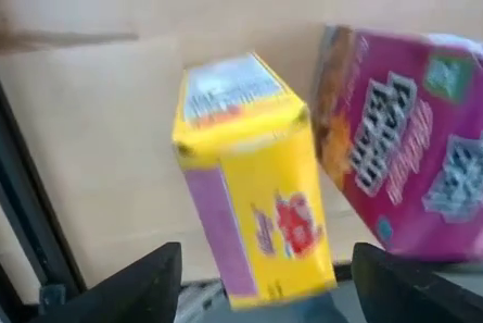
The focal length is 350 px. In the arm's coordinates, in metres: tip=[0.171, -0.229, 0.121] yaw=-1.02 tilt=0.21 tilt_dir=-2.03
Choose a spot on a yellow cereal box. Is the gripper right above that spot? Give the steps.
Yellow cereal box: at (254, 186)
Spot straight below the gripper: (266, 239)
Error right in the image ≈ -0.004 m
Error up in the image ≈ 0.020 m
Image right, in the arm's axes = (cos(yaw), sin(yaw)) = (cos(-1.02), sin(-1.02)) = (0.523, -0.852)
Image up, in the arm's axes = (-sin(yaw), cos(yaw)) = (0.852, 0.523)
Move = error right * image right + error up * image up = -0.004 * (0.523, -0.852) + 0.020 * (0.852, 0.523) = (0.015, 0.014) m
Target = tip + move = (0.171, -0.229) + (0.015, 0.014) = (0.186, -0.215) m
Length of the move = sqrt(0.015^2 + 0.014^2) = 0.021 m
Lined up (within 0.02 m)? 0.021 >= 0.02, so no
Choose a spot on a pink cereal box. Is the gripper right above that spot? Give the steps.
Pink cereal box: at (433, 141)
Spot straight below the gripper: (266, 239)
Error right in the image ≈ 0.056 m
Error up in the image ≈ 0.029 m
Image right, in the arm's axes = (cos(yaw), sin(yaw)) = (cos(-1.02), sin(-1.02)) = (0.523, -0.852)
Image up, in the arm's axes = (-sin(yaw), cos(yaw)) = (0.852, 0.523)
Move = error right * image right + error up * image up = 0.056 * (0.523, -0.852) + 0.029 * (0.852, 0.523) = (0.054, -0.033) m
Target = tip + move = (0.171, -0.229) + (0.054, -0.033) = (0.225, -0.262) m
Length of the move = sqrt(0.054^2 + (-0.033)^2) = 0.063 m
Lined up (within 0.02 m)? 0.063 >= 0.02, so no
